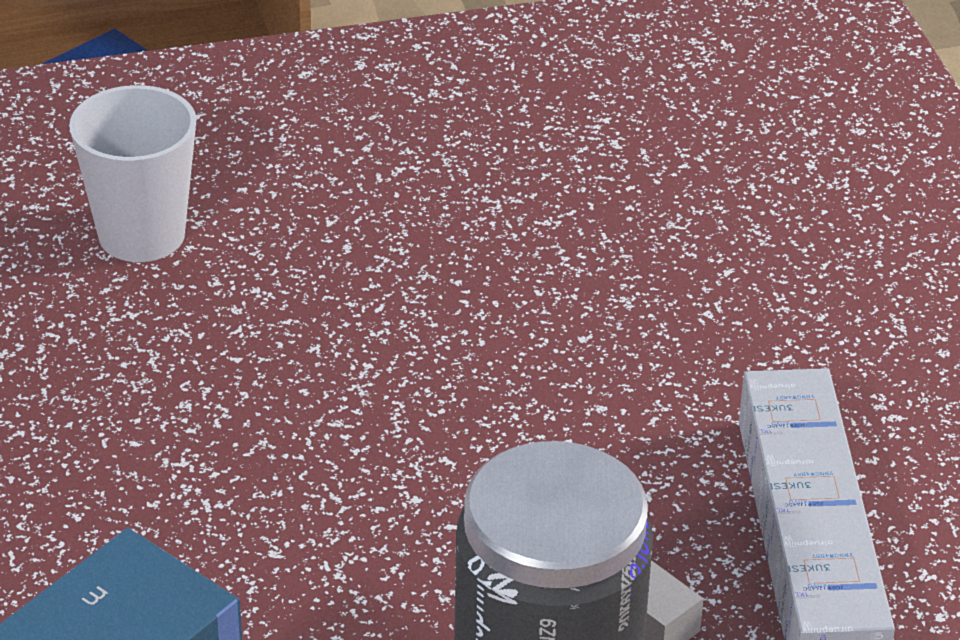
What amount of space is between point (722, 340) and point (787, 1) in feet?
1.074

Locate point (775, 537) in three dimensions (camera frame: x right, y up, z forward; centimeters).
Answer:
(14.1, -10.4, 133.3)

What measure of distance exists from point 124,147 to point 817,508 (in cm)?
44.8

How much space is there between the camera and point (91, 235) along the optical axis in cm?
154.1

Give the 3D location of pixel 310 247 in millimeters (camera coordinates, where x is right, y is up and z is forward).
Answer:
(-93, 40, 1537)

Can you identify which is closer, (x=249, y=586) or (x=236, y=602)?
(x=236, y=602)

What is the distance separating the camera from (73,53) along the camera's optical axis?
9.820 feet

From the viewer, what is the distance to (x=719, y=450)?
1.418 meters

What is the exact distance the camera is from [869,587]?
1.296 m

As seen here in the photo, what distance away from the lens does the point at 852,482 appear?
1.349m

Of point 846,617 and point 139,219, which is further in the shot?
point 139,219

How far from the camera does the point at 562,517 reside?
45.69 inches

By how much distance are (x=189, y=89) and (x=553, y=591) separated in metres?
0.591

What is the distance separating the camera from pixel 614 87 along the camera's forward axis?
5.433 feet

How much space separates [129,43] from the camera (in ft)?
9.872

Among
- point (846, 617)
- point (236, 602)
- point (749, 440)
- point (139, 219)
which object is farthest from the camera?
point (139, 219)

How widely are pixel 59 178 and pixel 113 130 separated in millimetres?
71

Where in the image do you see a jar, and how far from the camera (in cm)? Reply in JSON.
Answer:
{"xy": [553, 548], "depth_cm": 114.7}
